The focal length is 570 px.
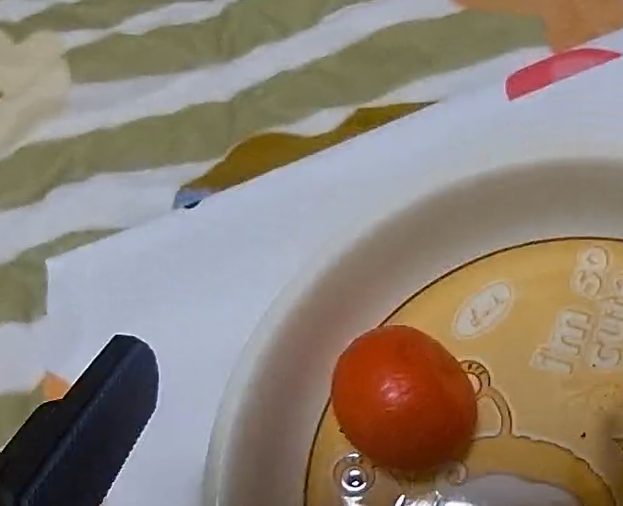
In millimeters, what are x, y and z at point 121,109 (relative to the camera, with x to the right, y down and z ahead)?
(-200, -142, 552)

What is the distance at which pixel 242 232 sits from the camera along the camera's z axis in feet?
0.724

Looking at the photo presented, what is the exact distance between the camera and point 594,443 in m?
0.140

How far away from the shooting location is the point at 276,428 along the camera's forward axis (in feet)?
0.479

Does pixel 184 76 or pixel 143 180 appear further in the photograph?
pixel 184 76

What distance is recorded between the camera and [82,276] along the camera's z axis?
229 millimetres

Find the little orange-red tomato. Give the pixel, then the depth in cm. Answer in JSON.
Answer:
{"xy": [404, 398], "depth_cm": 13.0}

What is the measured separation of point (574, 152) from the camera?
158 millimetres

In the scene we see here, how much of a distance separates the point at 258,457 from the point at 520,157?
11.5 centimetres

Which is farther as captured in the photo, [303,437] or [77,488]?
[303,437]

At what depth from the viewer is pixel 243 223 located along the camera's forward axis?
0.224m

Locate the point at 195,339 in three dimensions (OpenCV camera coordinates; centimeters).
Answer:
(-4.0, 3.0, 19.4)

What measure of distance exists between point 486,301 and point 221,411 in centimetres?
8.5

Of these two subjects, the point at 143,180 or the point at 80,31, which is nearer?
the point at 143,180

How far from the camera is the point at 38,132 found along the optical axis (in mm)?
551

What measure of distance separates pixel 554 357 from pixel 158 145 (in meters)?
0.452

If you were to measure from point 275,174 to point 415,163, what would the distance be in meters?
0.060

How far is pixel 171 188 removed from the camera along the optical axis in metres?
0.497
